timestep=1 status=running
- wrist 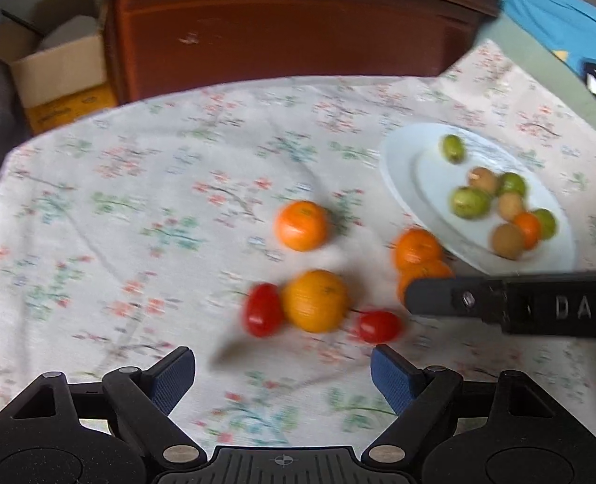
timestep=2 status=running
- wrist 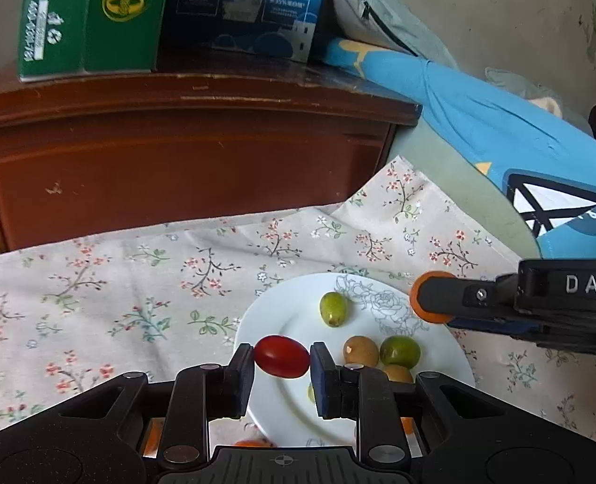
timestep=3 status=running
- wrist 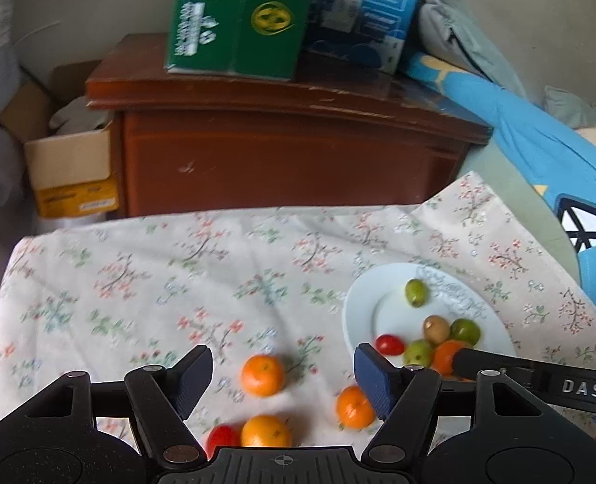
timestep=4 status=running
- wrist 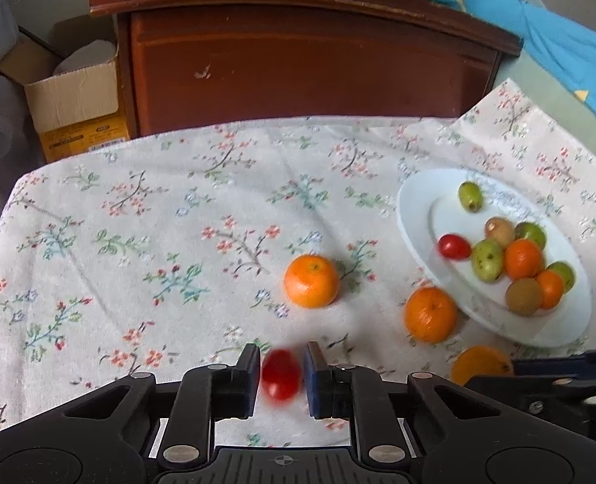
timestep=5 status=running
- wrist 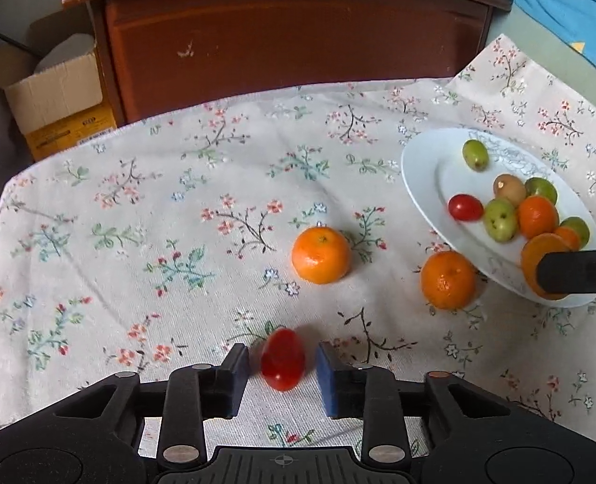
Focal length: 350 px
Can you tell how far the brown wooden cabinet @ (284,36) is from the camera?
28.9 cm
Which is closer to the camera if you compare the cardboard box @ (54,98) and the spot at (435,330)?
The spot at (435,330)
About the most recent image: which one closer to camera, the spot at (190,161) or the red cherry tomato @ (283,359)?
The red cherry tomato @ (283,359)
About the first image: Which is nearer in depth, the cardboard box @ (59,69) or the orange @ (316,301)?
The orange
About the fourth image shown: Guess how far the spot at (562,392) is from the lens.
8.9 cm
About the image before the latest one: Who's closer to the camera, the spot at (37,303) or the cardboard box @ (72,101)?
The spot at (37,303)
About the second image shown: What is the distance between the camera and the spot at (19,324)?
21.3 cm
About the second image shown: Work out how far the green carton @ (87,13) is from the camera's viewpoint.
18.0 cm
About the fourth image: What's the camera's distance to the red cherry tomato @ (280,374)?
15.7 cm
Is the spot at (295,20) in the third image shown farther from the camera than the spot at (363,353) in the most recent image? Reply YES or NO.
YES
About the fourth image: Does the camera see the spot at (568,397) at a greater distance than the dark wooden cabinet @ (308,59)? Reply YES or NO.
NO
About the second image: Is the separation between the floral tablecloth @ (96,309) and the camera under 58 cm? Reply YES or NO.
YES
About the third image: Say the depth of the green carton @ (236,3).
24.0 cm
